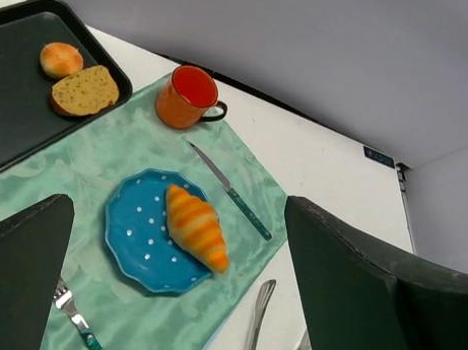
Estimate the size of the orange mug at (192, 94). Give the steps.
Actual size: about 11.1 cm
Edges: (155, 104), (217, 89)
Apparent size = sqrt((217 - 155)^2 + (104 - 89)^2) = 64 px
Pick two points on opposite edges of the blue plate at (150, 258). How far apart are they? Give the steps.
Actual size: about 19.2 cm
Edges: (153, 169), (160, 292)
Apparent size = sqrt((160 - 153)^2 + (292 - 169)^2) = 123 px
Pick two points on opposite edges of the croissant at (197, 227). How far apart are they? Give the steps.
Actual size: about 7.7 cm
Edges: (182, 248), (212, 207)
Apparent size = sqrt((212 - 182)^2 + (248 - 207)^2) = 51 px
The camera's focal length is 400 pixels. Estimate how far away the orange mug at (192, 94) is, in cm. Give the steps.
Distance from the camera = focal length * actual size / apparent size = 400 * 11.1 / 64 = 69.4 cm
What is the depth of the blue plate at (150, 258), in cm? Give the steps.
Distance from the camera = focal length * actual size / apparent size = 400 * 19.2 / 123 = 62.4 cm
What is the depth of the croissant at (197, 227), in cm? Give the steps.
Distance from the camera = focal length * actual size / apparent size = 400 * 7.7 / 51 = 60.4 cm
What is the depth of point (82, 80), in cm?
65.4
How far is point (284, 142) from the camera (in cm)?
86.0
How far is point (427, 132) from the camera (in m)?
0.928
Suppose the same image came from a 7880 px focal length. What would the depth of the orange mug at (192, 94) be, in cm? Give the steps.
Distance from the camera = focal length * actual size / apparent size = 7880 * 11.1 / 64 = 1366.7 cm
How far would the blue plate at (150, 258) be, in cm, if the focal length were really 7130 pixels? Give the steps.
Distance from the camera = focal length * actual size / apparent size = 7130 * 19.2 / 123 = 1113.0 cm
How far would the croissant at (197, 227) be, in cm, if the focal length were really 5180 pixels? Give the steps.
Distance from the camera = focal length * actual size / apparent size = 5180 * 7.7 / 51 = 782.1 cm
